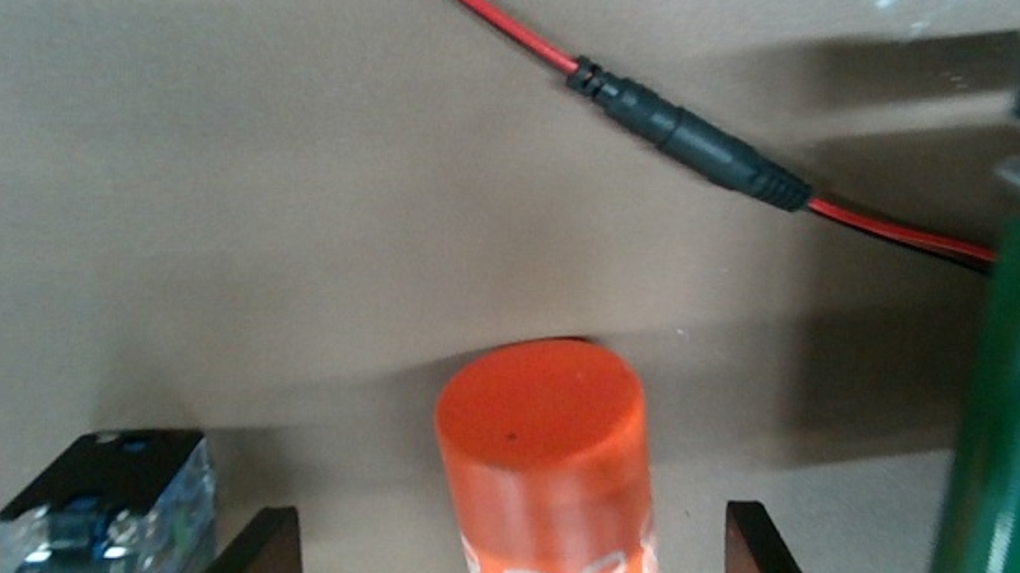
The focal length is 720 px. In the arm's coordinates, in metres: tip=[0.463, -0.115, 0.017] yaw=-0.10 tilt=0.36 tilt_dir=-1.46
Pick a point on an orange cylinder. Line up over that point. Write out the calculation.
Orange cylinder: at (546, 510)
Going straight down, the gripper lands at: (517, 520)
Error right in the image ≈ 0.006 m
Error up in the image ≈ 0.017 m
Image right, in the arm's axes = (cos(yaw), sin(yaw)) = (cos(-0.10), sin(-0.10)) = (0.995, -0.100)
Image up, in the arm's axes = (-sin(yaw), cos(yaw)) = (0.100, 0.995)
Move = error right × image right + error up × image up = 0.006 × (0.995, -0.100) + 0.017 × (0.100, 0.995) = (0.008, 0.016) m
New position = tip + move = (0.463, -0.115) + (0.008, 0.016) = (0.471, -0.099) m
Distance to move = √(0.008² + 0.016²) = 0.018 m
Lined up already (within 0.02 m)? 0.018 < 0.02, so yes
